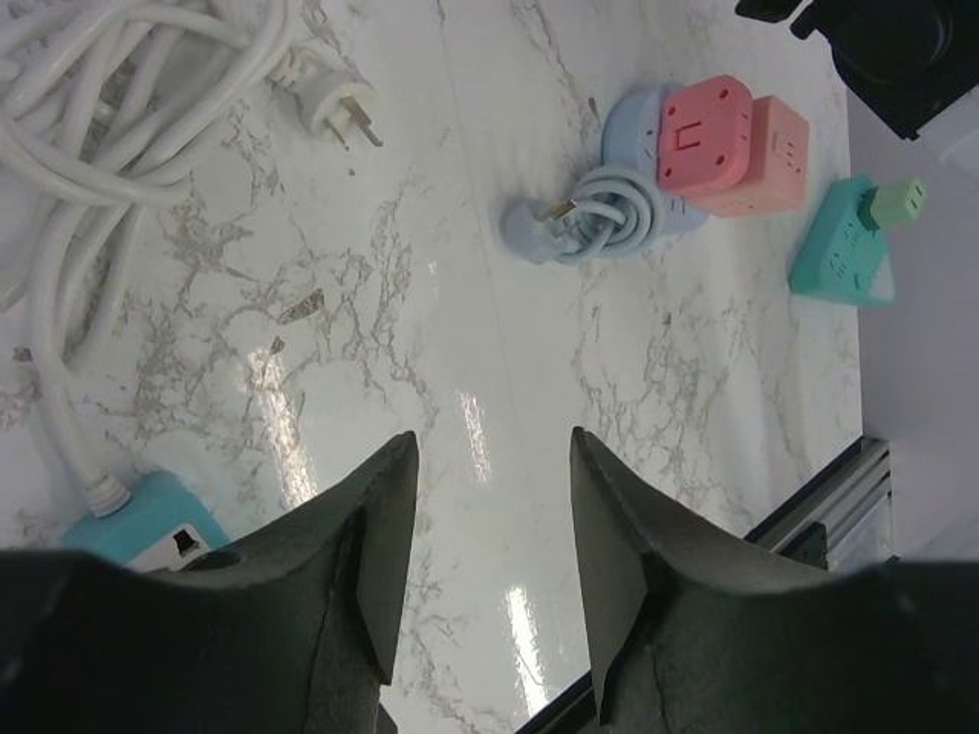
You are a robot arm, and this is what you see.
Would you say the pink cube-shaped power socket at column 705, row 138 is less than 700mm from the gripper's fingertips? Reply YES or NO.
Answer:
YES
